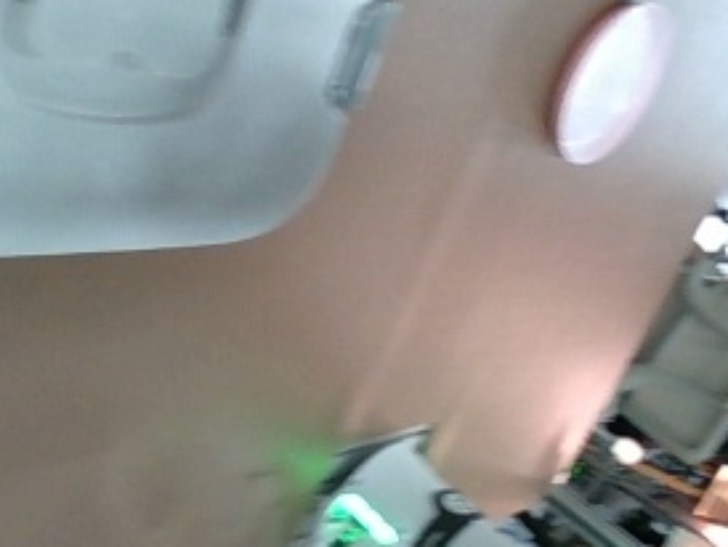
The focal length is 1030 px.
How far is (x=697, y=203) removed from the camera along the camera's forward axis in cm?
155.8

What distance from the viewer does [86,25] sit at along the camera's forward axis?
0.482m

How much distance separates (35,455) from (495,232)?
1.793ft

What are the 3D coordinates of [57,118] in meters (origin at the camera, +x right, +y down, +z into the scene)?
(-0.136, -0.068, 0.494)

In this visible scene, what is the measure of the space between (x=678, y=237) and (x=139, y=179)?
1190mm

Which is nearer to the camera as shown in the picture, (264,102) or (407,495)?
(264,102)

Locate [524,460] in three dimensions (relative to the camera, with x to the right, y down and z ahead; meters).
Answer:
(0.250, 0.291, 1.572)

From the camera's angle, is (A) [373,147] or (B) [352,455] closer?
(A) [373,147]

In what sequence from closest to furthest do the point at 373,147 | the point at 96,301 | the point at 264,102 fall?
the point at 264,102 < the point at 96,301 < the point at 373,147

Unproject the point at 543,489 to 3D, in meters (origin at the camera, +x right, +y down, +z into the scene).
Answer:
(0.306, 0.368, 1.713)

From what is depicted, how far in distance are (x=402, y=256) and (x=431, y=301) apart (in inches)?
3.97

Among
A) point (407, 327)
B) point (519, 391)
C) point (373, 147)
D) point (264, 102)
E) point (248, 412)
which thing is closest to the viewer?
point (264, 102)

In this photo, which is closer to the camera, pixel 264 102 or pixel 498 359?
pixel 264 102

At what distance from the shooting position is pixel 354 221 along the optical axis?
92.5 cm

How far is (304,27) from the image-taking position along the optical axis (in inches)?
21.87

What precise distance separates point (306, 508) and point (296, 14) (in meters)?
0.703

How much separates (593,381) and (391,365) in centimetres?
62.3

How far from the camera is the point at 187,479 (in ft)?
3.090

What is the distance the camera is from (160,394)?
0.857 metres

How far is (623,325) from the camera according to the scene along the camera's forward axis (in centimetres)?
159.2

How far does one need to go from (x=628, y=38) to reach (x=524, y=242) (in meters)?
0.248

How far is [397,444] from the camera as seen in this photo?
118.5cm

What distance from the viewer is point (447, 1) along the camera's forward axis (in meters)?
0.866
